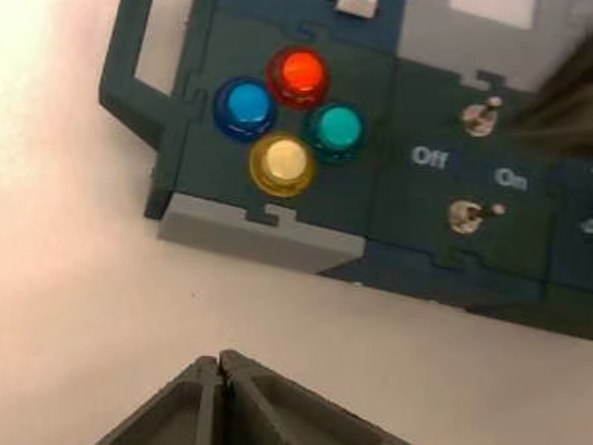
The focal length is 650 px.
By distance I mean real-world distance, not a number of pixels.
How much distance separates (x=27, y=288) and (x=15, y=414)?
0.242ft

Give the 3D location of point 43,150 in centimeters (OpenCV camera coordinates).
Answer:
(-15.4, -4.5, 37.6)

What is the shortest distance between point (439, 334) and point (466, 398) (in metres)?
0.044

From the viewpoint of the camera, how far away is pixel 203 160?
315 mm

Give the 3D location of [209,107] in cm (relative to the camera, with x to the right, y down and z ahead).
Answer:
(-4.4, -5.7, 32.1)

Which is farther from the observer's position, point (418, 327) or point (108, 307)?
point (418, 327)

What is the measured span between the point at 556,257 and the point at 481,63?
0.110 m

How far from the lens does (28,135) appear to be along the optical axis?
37.5 cm

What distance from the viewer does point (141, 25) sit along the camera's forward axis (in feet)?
1.053

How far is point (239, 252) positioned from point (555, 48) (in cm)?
20.5

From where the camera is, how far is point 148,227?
38.7 centimetres

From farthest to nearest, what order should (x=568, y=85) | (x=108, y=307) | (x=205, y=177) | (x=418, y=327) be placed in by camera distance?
(x=418, y=327), (x=108, y=307), (x=205, y=177), (x=568, y=85)

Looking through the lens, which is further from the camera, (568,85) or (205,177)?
(205,177)

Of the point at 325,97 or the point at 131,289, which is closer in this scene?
the point at 325,97

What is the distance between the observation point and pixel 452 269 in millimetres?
345

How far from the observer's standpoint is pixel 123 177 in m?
0.388

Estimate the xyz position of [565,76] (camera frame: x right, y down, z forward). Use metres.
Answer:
(0.098, -0.054, 0.267)

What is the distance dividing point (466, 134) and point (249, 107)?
0.388ft

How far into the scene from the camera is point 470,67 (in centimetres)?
37.0

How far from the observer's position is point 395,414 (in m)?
0.412

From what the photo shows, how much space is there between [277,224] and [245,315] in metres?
0.095

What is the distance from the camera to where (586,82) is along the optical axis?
10.16 inches

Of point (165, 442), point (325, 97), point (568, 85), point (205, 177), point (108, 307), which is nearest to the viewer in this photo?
point (165, 442)
